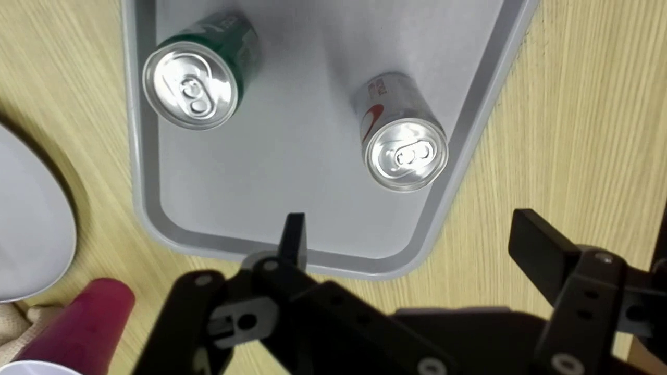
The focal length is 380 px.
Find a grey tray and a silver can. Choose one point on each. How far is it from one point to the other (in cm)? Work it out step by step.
Grey tray: pixel (223, 178), depth: about 37.5 cm
Silver can: pixel (404, 138), depth: about 24.4 cm
Offset in the image plane: about 15.7 cm
Depth offset = 37.5 - 24.4 = 13.1 cm
Distance = sqrt(offset in the image plane^2 + depth offset^2) = sqrt(15.7^2 + 13.1^2) = 20.4 cm
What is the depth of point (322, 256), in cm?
42.2
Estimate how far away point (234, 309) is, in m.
0.101
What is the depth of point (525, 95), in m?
0.339
